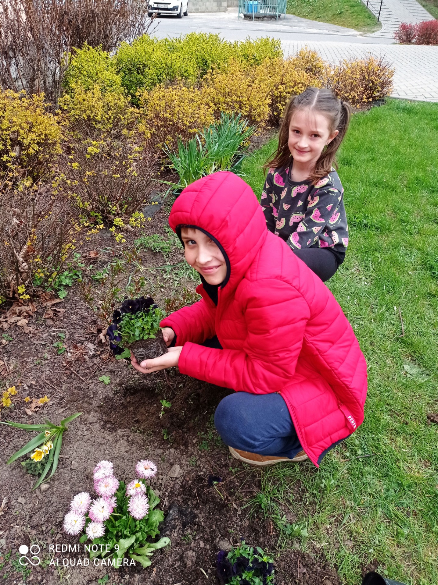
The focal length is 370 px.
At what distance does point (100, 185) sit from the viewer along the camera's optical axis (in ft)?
10.4

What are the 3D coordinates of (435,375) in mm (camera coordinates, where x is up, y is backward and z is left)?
(-537, -2393, -1399)

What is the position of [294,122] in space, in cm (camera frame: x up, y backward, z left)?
(97, -211, -43)

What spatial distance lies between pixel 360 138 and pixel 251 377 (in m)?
5.35

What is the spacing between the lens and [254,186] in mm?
4230

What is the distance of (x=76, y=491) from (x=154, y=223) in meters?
2.50

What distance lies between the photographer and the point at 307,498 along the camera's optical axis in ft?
5.77

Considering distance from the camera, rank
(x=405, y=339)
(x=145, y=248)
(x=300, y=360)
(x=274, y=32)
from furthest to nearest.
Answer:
1. (x=274, y=32)
2. (x=145, y=248)
3. (x=405, y=339)
4. (x=300, y=360)

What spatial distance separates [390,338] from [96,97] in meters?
4.21

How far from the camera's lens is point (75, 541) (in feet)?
4.95

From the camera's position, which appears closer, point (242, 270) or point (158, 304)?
point (242, 270)

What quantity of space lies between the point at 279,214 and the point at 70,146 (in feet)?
9.45

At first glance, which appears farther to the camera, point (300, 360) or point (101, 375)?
point (101, 375)

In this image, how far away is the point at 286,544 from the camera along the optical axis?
159cm

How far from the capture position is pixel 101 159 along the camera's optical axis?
330 centimetres

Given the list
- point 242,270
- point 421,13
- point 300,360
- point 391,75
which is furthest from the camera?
point 421,13

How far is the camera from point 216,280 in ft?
4.56

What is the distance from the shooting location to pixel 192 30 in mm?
15164

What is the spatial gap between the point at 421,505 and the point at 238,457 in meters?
0.89

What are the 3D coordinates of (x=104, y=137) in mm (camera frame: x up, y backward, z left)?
(1773, -4223, 1307)

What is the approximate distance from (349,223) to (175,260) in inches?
76.8

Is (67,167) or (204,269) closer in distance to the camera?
(204,269)

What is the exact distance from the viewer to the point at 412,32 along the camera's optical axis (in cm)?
1634
